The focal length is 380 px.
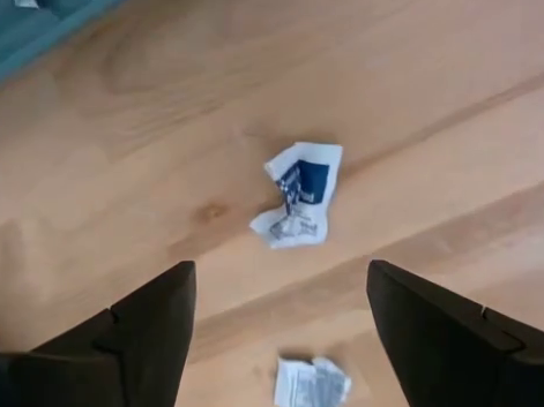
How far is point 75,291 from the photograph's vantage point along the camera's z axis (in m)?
0.188

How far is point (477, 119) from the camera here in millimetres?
158

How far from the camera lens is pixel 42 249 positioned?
0.582 ft

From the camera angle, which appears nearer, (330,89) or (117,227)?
(330,89)

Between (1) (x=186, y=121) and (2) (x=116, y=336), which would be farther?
(1) (x=186, y=121)

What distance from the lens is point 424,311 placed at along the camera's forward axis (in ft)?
0.260

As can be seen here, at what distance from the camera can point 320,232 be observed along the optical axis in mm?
174

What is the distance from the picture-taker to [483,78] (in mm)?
151

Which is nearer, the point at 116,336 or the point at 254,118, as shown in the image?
the point at 116,336

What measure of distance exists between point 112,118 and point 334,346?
16.2 centimetres

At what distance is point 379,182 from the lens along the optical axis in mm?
167

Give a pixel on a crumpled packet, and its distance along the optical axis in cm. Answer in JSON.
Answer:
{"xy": [298, 209], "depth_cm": 16.6}

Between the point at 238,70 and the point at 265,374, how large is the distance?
16.6 cm

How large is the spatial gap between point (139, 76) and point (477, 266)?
0.583 feet

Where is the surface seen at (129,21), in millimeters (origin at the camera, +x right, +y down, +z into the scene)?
(-53, -69, 137)

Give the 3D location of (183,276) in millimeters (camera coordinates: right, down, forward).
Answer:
(-22, 18, 92)

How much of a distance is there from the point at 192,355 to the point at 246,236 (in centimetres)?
8.5

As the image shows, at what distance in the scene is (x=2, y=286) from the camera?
7.35 inches
